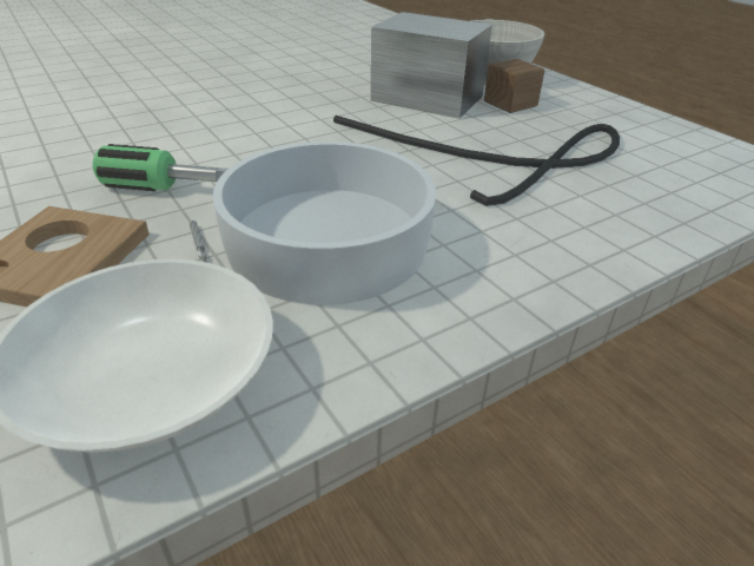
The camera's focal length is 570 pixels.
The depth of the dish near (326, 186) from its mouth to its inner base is 3 cm.
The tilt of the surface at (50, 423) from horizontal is 41 deg.
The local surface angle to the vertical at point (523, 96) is 0 deg.
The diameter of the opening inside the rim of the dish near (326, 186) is 11 cm.
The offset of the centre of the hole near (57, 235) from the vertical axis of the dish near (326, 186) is 15 cm.
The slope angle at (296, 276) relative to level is 86 deg.
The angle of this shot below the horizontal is 37 deg.
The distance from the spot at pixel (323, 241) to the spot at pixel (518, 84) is 27 cm.
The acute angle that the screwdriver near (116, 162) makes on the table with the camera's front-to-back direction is 84 deg.
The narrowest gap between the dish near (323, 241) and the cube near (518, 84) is 20 cm.
